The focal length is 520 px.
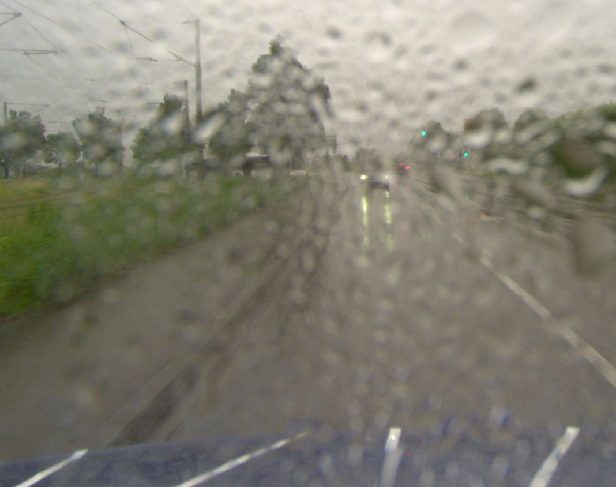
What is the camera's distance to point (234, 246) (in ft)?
33.6

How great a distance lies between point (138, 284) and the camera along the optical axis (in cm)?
747

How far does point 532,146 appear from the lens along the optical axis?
1302 inches

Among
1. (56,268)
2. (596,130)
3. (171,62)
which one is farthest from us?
(596,130)

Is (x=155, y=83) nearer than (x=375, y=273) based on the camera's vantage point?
No

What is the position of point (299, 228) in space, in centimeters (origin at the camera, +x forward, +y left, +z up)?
(1274, 11, 40)

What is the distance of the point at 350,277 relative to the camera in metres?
7.85

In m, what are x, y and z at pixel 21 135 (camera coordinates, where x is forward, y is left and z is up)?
(68.27, 33.34, 13.32)

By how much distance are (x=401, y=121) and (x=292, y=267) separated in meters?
53.9

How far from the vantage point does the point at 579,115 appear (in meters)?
25.4

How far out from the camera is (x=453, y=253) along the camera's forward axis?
9125mm

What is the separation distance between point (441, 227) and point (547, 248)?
3742 mm

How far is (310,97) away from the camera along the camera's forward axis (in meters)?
22.8

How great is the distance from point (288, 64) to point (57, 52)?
28.6ft

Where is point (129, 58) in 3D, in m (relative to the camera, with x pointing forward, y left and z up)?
(20.80, 6.67, 7.16)

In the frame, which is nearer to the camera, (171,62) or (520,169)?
(171,62)

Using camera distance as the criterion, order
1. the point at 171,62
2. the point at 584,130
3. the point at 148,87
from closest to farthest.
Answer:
the point at 171,62
the point at 584,130
the point at 148,87

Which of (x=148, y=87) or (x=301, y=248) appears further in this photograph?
(x=148, y=87)

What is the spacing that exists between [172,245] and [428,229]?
5664mm

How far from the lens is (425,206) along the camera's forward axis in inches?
715

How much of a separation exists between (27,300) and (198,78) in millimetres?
16956

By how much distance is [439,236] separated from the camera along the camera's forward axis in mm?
10945

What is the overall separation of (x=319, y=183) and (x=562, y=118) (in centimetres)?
1489
